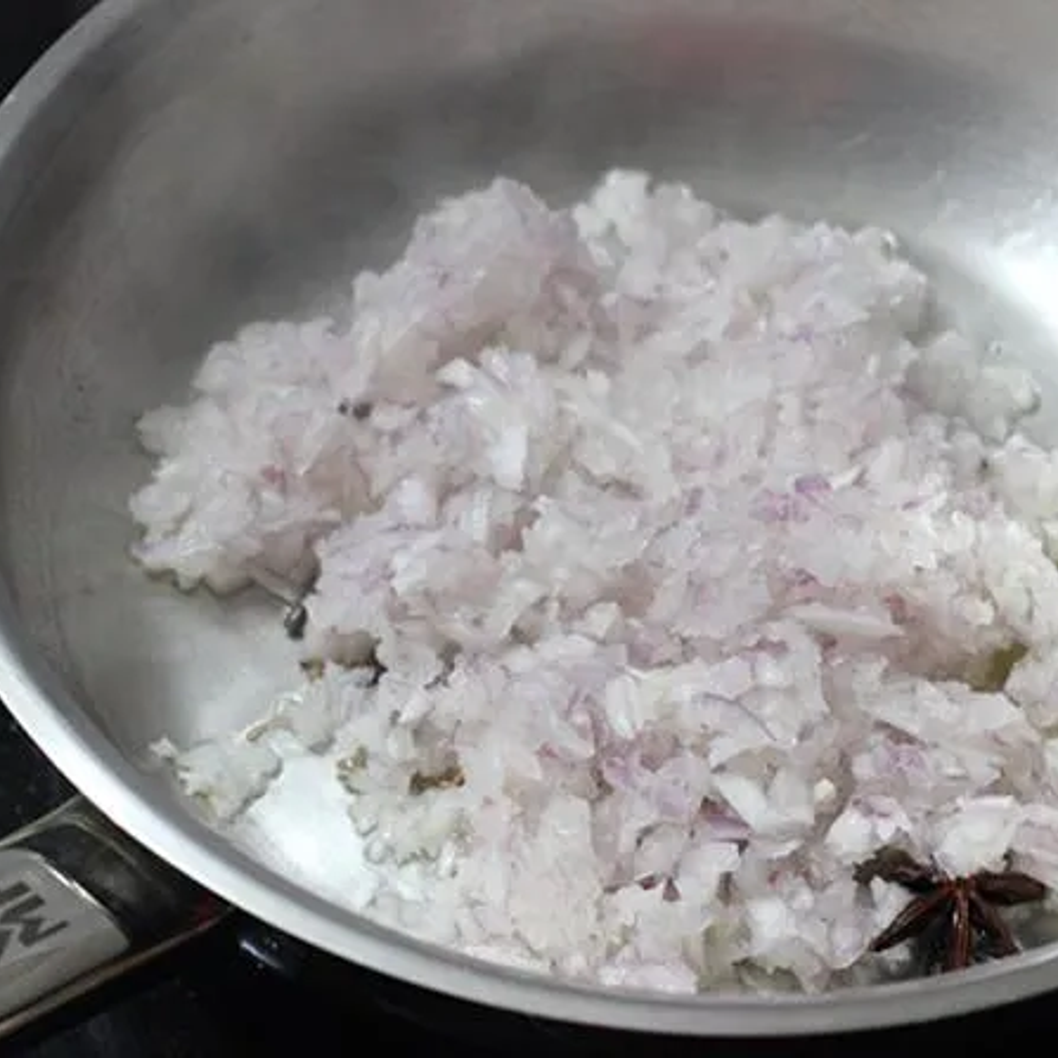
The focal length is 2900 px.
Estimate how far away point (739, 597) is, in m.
0.444
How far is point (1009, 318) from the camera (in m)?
0.529
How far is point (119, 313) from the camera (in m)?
0.493
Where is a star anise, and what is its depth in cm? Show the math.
Location: (950, 910)
Opposite edges: (855, 879), (1042, 898)
Size in pixels = √((1042 - 855)² + (898 - 879)²) = 188 px
Actual size ≈ 2.8 cm
Distance = focal length × actual size / size in pixels = 2900 × 2.8 / 188 = 43.2 cm
